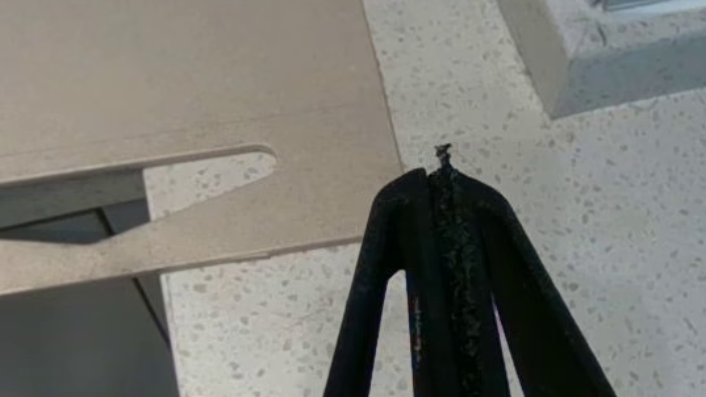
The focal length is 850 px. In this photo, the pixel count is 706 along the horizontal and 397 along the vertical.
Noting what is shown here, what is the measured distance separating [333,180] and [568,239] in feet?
0.321

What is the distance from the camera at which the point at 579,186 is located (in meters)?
0.354

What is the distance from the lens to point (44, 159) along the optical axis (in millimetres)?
352

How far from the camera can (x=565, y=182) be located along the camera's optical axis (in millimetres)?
354

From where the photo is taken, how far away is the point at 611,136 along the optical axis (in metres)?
0.366

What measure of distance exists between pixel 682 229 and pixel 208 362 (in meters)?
0.197

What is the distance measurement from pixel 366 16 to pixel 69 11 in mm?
135

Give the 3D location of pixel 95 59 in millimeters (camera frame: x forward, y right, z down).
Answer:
(377, -113, -61)

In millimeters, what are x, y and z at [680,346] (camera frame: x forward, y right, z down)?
(320, 124, 56)

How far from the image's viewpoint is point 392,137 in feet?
1.178

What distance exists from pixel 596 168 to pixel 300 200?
0.411ft

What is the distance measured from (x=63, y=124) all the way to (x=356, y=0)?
5.60 inches

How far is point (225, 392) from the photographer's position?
0.310m

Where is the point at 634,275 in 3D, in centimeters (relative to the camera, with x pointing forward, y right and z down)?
(33.4, 11.1, 3.1)

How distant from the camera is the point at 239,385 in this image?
311mm

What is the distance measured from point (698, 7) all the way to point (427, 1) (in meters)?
0.119

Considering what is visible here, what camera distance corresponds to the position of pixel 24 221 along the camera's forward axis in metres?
0.350

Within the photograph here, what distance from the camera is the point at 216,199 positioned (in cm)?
34.4
